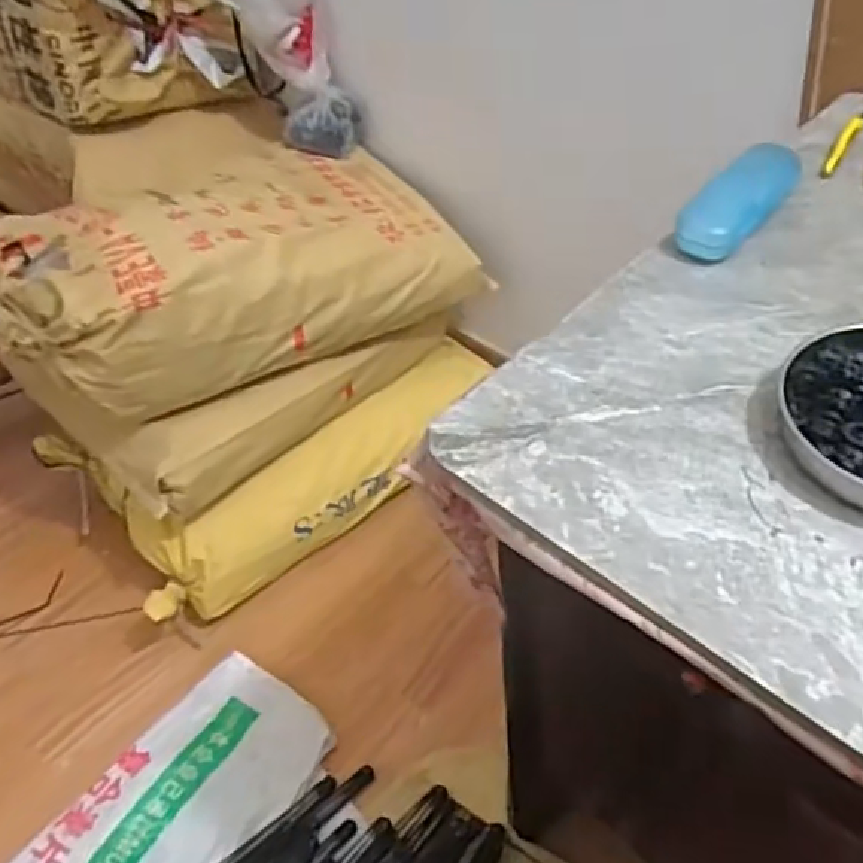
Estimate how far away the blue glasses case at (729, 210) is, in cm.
67.1
